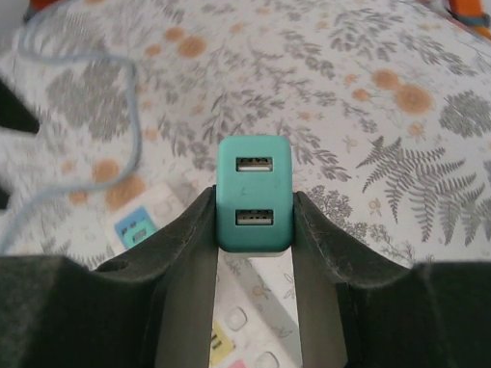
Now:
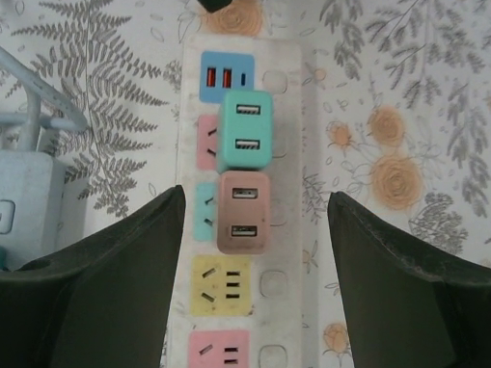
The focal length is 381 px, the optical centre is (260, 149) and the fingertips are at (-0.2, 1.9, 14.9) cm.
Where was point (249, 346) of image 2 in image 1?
[247, 367]
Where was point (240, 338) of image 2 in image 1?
[238, 367]
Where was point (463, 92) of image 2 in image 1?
[283, 124]
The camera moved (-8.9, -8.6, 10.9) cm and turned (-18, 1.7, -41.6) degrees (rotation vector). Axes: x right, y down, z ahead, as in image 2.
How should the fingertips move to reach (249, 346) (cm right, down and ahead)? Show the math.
In image 1: (247, 367)
Lens distortion: small
Without the rotation = (247, 367) rotated by (18, -1.7, 41.6) degrees = (150, 179)
Shift in y = 179 - 346 = -167 px
Pixels from centre = 179 - 149 = 30 px
Depth = (focal length · move down - pixels from centre · move ahead) / shift = (381 · (-8.6) - 30 · 10.9) / (-167) = (-3276.6 - 327) / (-167) = -3603.6 / (-167) = 21.6 cm
Right of the camera = (x - centre x) · depth / focal length = (249 - 260) · 21.6 / 381 = -0.6 cm
Down from the camera = (y - centre y) · depth / focal length = (346 - 149) · 21.6 / 381 = 11.2 cm
From the fingertips = (right, down, depth) - fingertips = (-0.6, 11.2, 21.6) - (-0.2, 1.9, 14.9) = (-0.4, 9.3, 6.7) cm
Between the fingers? no
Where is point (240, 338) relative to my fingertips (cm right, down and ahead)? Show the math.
In image 1: (238, 367)
Lens distortion: small
Without the rotation = (238, 367) rotated by (18, -1.7, 41.6) degrees = (143, 174)
Shift in y = 174 - 338 = -164 px
Pixels from centre = 174 - 149 = 25 px
Depth = (focal length · move down - pixels from centre · move ahead) / shift = (381 · (-8.6) - 25 · 10.9) / (-164) = (-3276.6 - 272.5) / (-164) = -3549.1 / (-164) = 21.6 cm
Right of the camera = (x - centre x) · depth / focal length = (240 - 260) · 21.6 / 381 = -1.1 cm
Down from the camera = (y - centre y) · depth / focal length = (338 - 149) · 21.6 / 381 = 10.7 cm
From the fingertips = (right, down, depth) - fingertips = (-1.1, 10.7, 21.6) - (-0.2, 1.9, 14.9) = (-0.9, 8.8, 6.7) cm
Between the fingers? no
